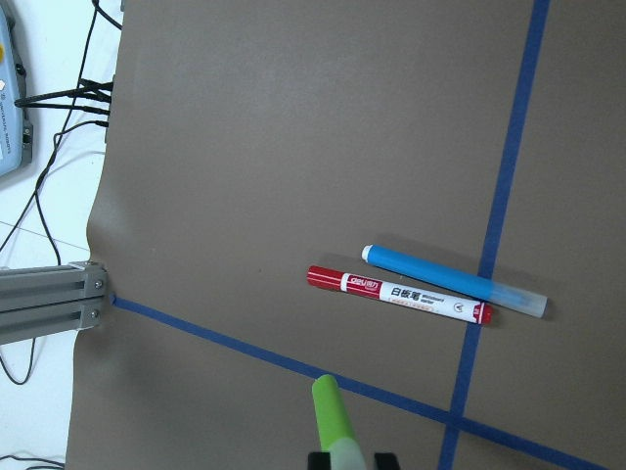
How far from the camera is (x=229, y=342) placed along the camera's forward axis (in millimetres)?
425

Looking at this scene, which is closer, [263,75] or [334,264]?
[334,264]

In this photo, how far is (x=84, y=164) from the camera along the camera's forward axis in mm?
648

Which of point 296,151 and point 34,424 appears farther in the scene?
point 34,424

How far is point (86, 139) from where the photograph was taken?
645 millimetres

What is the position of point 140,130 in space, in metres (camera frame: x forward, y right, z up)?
(0.469, -0.180, 0.107)

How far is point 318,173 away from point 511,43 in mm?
173

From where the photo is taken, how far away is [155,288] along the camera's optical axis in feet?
1.521

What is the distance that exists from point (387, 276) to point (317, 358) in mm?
96

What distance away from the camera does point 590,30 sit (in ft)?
0.986

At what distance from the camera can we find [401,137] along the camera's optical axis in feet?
1.166

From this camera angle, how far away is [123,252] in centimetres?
48.0

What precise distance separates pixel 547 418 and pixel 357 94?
11.02 inches

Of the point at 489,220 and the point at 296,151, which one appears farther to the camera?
the point at 296,151

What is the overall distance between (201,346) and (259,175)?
0.175 meters

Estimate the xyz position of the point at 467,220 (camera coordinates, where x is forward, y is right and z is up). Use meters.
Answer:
(0.335, 0.114, 0.009)

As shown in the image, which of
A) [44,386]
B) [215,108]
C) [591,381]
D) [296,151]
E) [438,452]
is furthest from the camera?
[44,386]

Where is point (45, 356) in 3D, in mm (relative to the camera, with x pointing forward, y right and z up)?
(695, -414, -191)

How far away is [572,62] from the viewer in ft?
1.001

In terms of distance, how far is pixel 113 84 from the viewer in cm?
48.6

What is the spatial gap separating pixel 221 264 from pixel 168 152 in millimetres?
128

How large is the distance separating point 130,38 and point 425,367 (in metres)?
0.433

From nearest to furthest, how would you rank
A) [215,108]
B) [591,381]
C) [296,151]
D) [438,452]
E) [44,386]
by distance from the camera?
[591,381] → [438,452] → [296,151] → [215,108] → [44,386]
